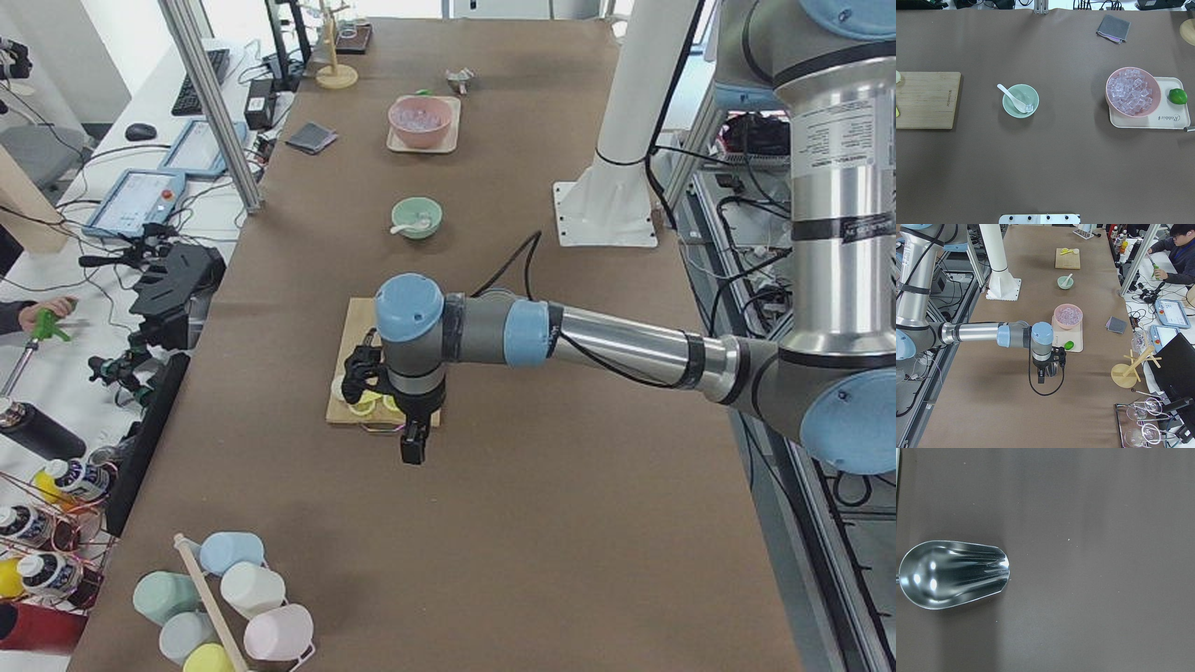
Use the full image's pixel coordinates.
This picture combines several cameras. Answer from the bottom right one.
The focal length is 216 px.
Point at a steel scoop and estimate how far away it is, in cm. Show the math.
Pixel: (954, 574)
Edges: (952, 541), (952, 606)
Apparent span = 606 - 541 = 65 px
True span ≈ 9.5 cm
Depth = focal length × true span / apparent span = 216 × 9.5 / 65 = 31.6 cm
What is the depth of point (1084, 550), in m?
0.353
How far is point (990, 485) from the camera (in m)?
0.340
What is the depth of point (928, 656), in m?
0.345
